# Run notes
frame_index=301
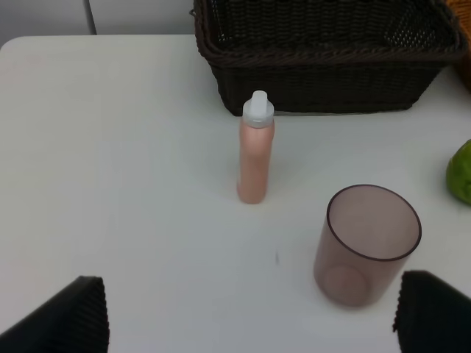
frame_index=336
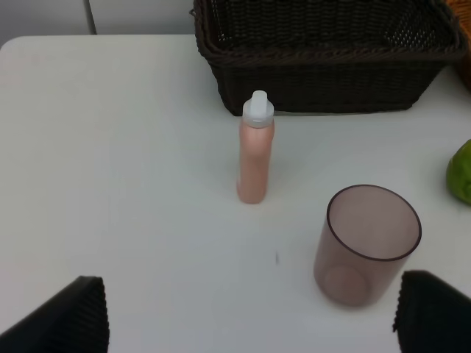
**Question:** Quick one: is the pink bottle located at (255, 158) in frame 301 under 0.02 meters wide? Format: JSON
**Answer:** {"answer": false}

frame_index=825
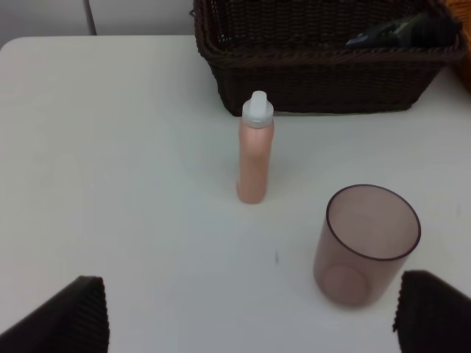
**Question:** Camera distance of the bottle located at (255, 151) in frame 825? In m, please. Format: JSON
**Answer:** {"answer_m": 0.413}

